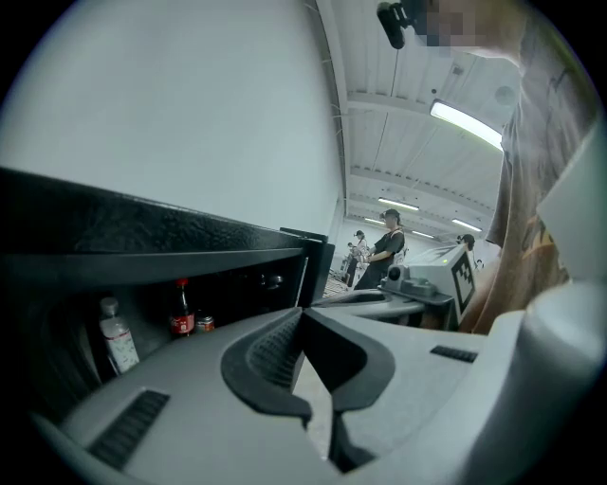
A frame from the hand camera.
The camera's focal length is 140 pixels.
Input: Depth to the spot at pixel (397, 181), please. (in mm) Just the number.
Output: 2777
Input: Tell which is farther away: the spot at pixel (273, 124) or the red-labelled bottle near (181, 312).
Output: spot at pixel (273, 124)
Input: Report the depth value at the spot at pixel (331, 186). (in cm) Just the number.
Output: 238.2
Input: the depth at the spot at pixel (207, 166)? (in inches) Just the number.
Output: 15.7
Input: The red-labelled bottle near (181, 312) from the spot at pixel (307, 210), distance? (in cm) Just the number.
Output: 142.7
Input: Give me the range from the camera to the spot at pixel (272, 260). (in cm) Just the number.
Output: 15.7
